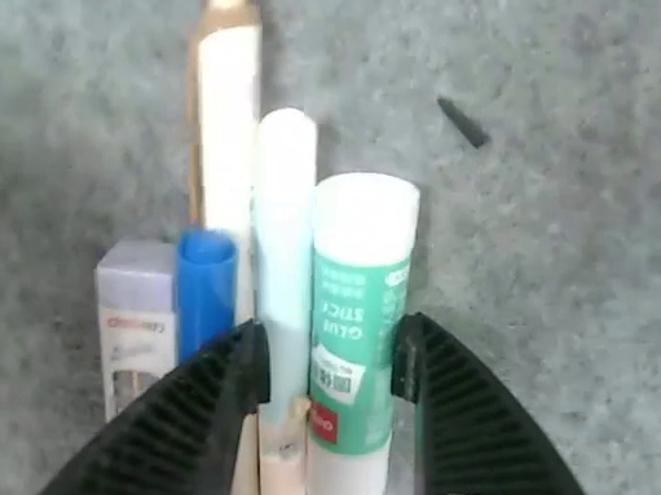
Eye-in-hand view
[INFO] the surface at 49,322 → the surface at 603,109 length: 13cm.
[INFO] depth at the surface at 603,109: 11cm.
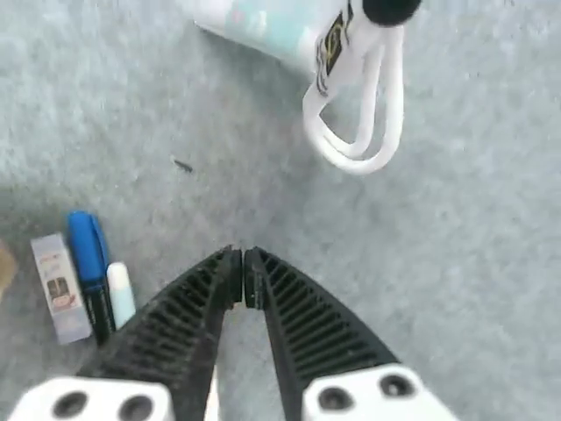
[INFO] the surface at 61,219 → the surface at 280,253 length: 13cm.
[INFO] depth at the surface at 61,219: 23cm.
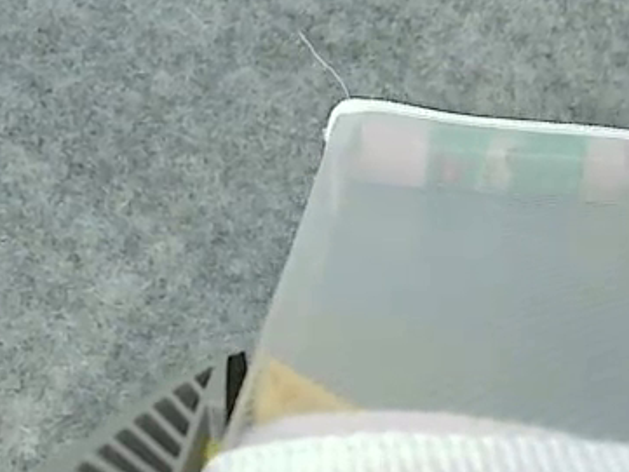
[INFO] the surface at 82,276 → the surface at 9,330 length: 3cm.
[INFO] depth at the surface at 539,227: 21cm.
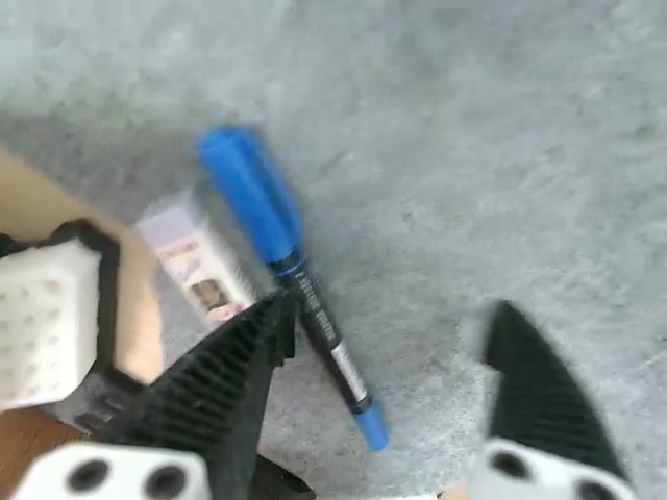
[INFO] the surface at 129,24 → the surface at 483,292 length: 13cm.
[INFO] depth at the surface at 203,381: 10cm.
